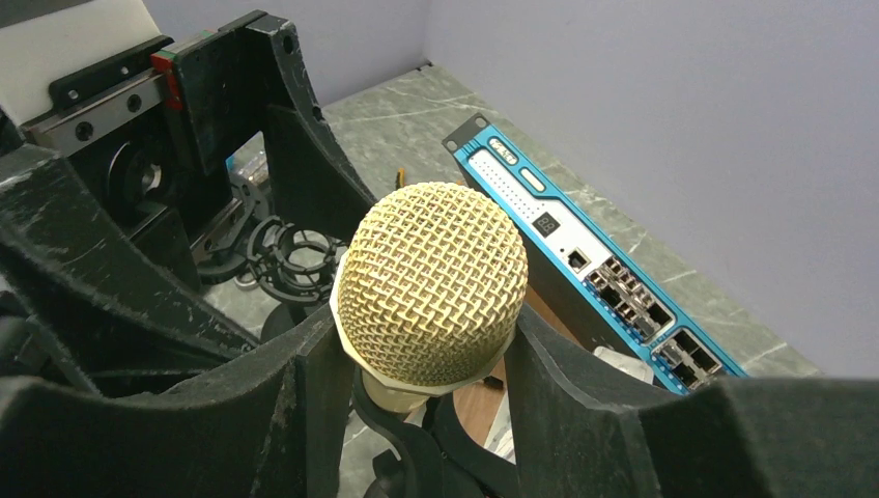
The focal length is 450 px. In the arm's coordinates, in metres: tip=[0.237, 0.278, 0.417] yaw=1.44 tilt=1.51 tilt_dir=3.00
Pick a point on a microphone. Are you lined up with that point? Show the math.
Microphone: at (431, 274)
Where the gripper would land, going straight down: (430, 303)
Gap right in the image ≈ -0.002 m
Gap up in the image ≈ -0.017 m (as if seen from straight overhead; perspective puts the point's pixel above the landing spot)
Image right, in the arm's axes = (cos(yaw), sin(yaw)) = (cos(1.44), sin(1.44)) = (0.130, 0.991)
Image up, in the arm's axes = (-sin(yaw), cos(yaw)) = (-0.991, 0.130)
Move = gap right × image right + gap up × image up = -0.002 × (0.130, 0.991) + (-0.017) × (-0.991, 0.130) = (0.017, -0.004) m
Target = tip + move = (0.237, 0.278) + (0.017, -0.004) = (0.254, 0.274) m
Length of the move = √(0.017² + (-0.004)²) = 0.017 m
Lined up (within 0.02 m)? 0.017 < 0.02, so yes
